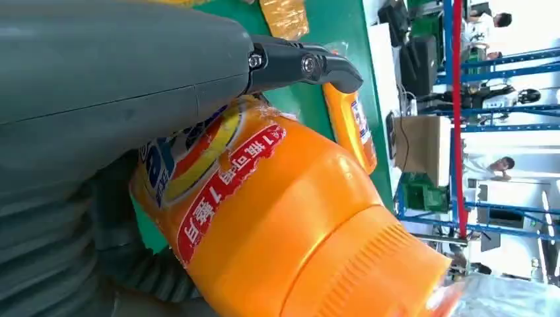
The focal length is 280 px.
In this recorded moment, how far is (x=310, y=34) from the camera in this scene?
533 millimetres

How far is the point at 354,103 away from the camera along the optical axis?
576mm

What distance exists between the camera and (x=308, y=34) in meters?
0.527

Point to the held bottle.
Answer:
(277,211)
